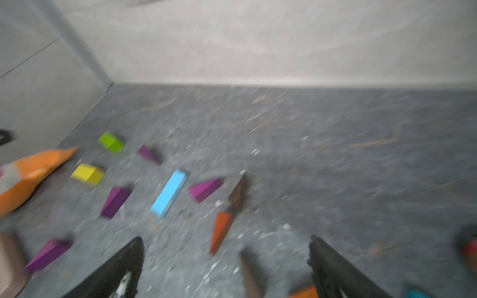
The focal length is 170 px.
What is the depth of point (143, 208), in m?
0.350
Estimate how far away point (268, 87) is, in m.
0.476
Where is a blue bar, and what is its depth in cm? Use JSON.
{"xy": [164, 201], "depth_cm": 33.2}
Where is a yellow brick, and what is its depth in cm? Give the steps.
Pixel: (88, 174)
Opposite edges: (76, 169), (101, 179)
Size in pixels = sqrt((101 - 76)^2 + (179 - 169)^2) = 27 px
Physical size: about 6.2 cm
Distance = focal length * physical size / size in pixels = 170 * 6.2 / 27 = 39.0 cm
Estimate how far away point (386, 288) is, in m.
0.216
